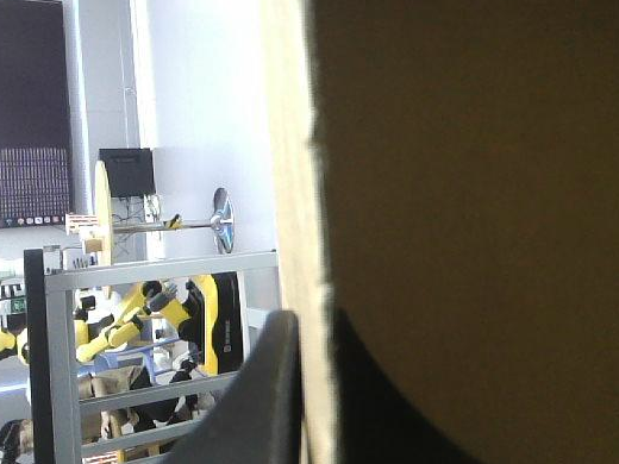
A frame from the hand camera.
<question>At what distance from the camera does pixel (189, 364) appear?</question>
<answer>Roughly 3.65 meters from the viewpoint.</answer>
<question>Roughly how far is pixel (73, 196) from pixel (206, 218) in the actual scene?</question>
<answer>It's about 1.53 meters.</answer>
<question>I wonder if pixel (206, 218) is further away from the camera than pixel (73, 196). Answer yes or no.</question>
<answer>No</answer>
